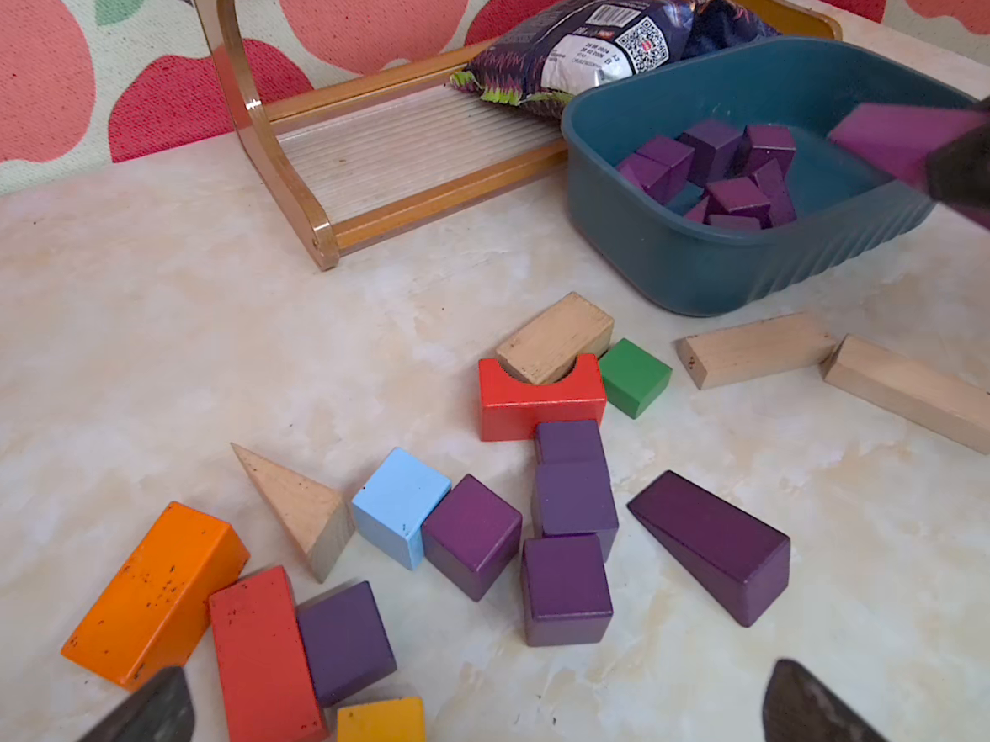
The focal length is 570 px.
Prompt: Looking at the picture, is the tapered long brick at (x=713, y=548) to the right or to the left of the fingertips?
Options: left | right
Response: right

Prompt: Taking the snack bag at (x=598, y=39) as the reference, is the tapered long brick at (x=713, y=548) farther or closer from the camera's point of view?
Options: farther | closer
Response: closer

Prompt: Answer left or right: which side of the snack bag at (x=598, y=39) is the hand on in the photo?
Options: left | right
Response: left

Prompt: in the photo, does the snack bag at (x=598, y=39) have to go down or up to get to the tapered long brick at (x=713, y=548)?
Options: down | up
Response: down

